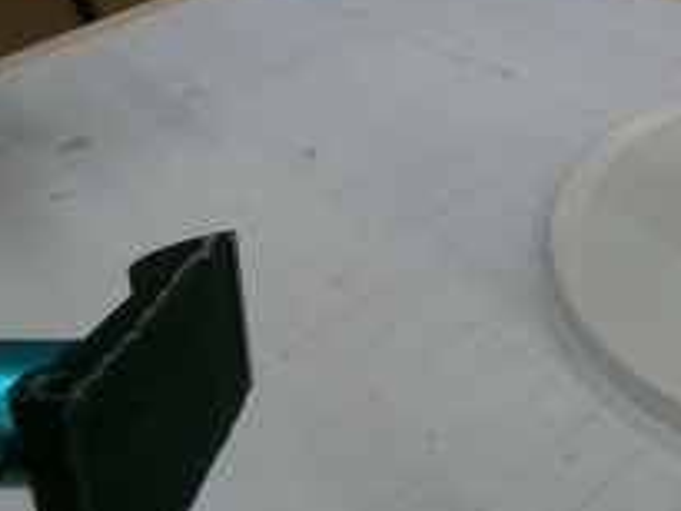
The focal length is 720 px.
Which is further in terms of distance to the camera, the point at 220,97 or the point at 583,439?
the point at 220,97

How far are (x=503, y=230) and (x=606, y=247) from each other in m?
0.05

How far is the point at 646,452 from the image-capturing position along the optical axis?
0.19 meters

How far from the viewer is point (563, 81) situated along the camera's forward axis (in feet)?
1.21

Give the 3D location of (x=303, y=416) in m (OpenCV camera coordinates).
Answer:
(-0.011, 0.052, 0.241)

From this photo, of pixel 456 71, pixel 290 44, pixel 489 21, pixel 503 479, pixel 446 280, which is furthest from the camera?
pixel 290 44

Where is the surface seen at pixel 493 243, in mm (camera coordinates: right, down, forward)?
(61, -5, 280)

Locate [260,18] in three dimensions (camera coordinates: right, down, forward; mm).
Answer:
(-57, -177, 549)

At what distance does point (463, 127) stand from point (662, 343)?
17.8cm

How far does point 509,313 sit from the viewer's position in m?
0.25

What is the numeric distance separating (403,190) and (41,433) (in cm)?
27.0

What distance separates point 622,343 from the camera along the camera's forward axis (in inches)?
8.52

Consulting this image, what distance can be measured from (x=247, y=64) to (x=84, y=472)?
1.456ft

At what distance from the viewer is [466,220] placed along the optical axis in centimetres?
29.8

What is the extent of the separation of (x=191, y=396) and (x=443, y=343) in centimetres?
17.0

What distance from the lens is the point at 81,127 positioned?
1.552 ft

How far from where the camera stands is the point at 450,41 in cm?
44.3

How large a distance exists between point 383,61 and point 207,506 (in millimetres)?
301

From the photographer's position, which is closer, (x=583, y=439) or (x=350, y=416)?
(x=583, y=439)

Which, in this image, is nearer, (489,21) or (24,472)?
(24,472)

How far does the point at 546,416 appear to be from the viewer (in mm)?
213

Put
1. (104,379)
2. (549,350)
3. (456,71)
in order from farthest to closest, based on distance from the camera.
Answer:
1. (456,71)
2. (549,350)
3. (104,379)

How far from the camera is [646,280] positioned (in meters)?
0.24
